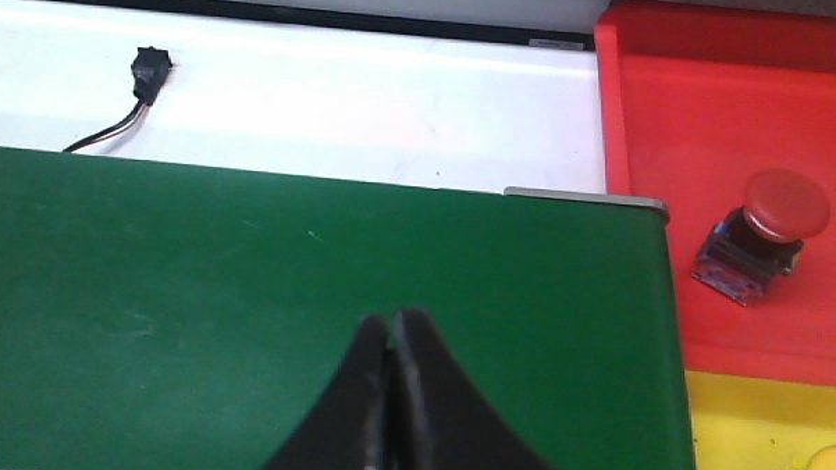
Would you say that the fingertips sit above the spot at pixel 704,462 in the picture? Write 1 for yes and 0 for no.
1
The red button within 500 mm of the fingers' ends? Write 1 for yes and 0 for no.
1
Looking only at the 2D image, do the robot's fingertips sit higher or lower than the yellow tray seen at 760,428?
higher
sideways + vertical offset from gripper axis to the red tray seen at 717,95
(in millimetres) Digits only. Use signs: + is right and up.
216, -38
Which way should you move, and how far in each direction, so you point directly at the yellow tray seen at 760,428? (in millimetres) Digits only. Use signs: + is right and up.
180, -163
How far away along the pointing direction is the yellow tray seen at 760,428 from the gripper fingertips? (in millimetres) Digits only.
179
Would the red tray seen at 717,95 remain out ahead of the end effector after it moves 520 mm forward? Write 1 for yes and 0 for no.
0
